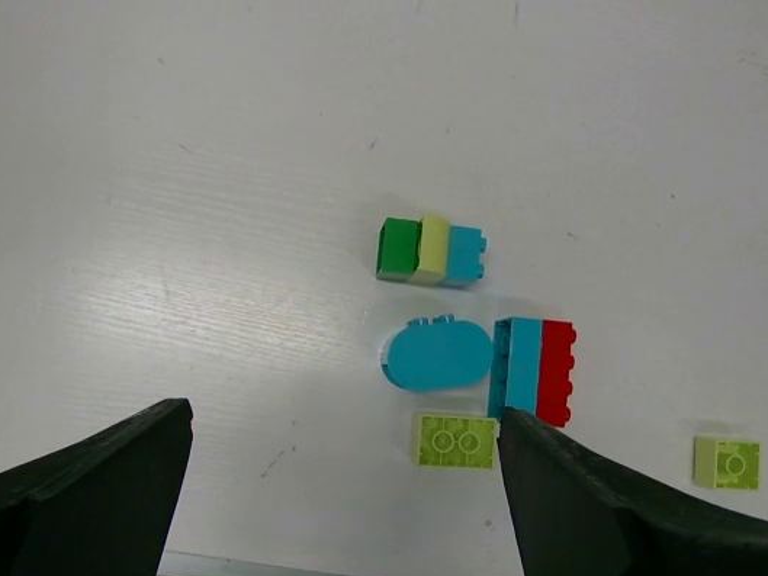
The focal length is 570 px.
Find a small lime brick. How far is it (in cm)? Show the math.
Location: (723, 463)
Opposite edges: (725, 488), (728, 439)
Span in the image = √((728 - 725)² + (488 - 439)²) = 49 px
True span ≈ 3.1 cm
Depth = focal length × true span / span in the image = 570 × 3.1 / 49 = 36.1 cm
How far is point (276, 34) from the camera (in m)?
0.358
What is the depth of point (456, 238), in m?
0.333
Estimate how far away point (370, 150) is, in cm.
36.2
